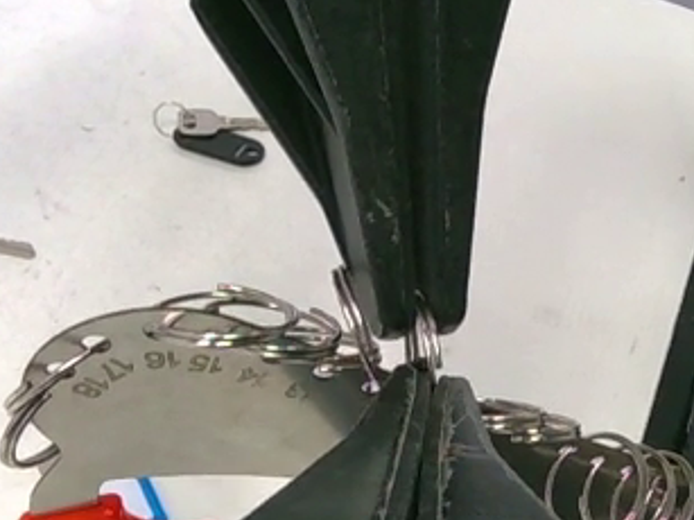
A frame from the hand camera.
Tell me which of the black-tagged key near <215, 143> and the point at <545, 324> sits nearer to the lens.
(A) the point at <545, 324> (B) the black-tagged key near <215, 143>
A
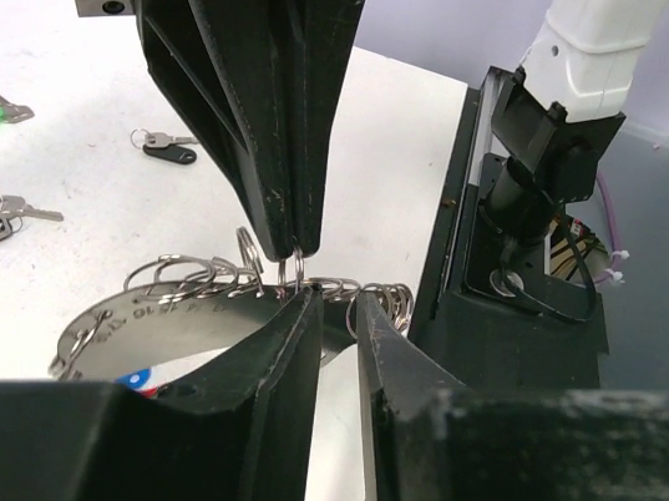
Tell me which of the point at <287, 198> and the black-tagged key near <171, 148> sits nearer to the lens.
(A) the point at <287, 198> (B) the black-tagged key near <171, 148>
A
